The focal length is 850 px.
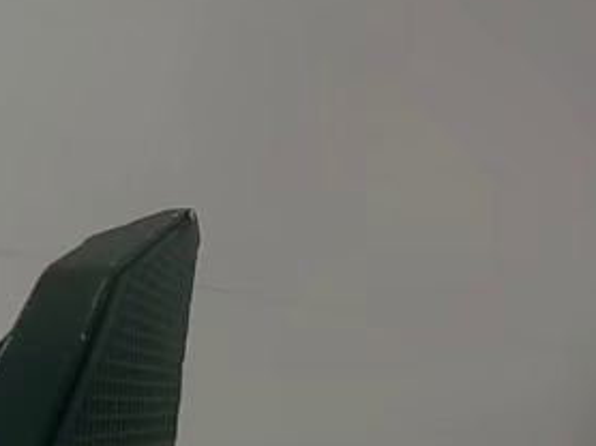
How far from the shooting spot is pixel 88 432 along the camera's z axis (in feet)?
0.224

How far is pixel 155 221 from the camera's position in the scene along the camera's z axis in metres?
0.095

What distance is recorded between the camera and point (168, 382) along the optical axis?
3.50 inches

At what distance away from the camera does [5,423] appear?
6.4 centimetres

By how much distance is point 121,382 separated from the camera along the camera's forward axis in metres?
0.075
